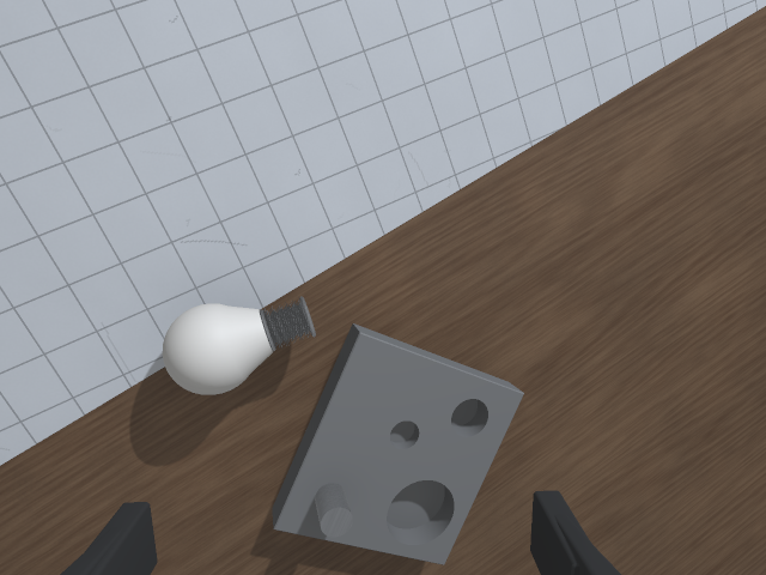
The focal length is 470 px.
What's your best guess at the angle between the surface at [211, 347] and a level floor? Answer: 19°
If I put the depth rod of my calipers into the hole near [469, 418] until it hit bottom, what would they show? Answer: 1 centimeter
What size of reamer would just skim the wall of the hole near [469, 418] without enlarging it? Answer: 2 centimeters
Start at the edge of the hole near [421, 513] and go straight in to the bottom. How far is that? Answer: 1 centimeter
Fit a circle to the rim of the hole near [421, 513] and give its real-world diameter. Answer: 3 centimeters
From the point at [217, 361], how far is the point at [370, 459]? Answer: 8 centimeters
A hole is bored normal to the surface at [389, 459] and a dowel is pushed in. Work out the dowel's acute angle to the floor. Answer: 90°
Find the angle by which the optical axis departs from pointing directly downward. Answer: 19°
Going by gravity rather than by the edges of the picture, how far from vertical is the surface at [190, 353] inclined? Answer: 67°
